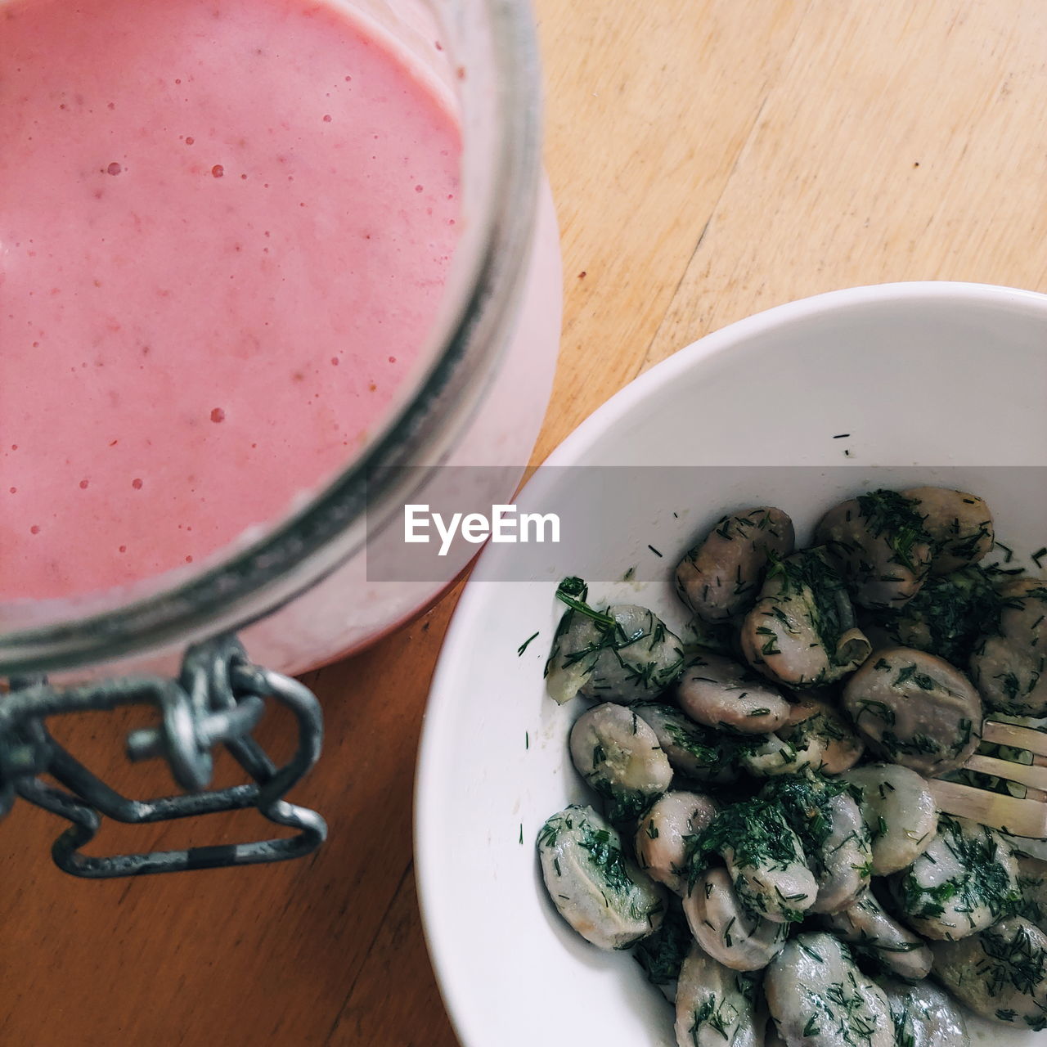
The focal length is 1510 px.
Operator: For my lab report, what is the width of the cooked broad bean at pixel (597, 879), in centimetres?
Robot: 1.5cm.
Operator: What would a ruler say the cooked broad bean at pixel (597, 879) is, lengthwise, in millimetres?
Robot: 25mm.
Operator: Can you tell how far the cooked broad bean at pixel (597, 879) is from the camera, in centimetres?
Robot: 24.8cm.
